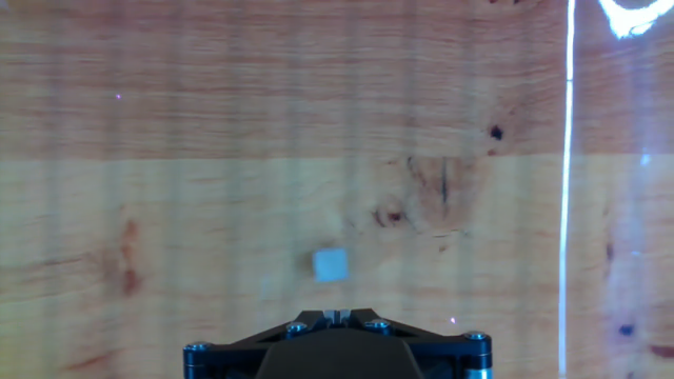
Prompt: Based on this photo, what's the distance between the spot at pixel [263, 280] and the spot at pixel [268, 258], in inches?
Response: 0.6 inches

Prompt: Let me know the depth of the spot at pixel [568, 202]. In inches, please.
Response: 13.1 inches

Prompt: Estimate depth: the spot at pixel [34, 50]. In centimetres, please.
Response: 32.0 centimetres

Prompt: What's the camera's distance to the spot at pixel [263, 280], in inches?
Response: 12.8 inches

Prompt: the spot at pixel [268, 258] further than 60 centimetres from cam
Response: no

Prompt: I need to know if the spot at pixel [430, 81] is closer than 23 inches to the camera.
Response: yes

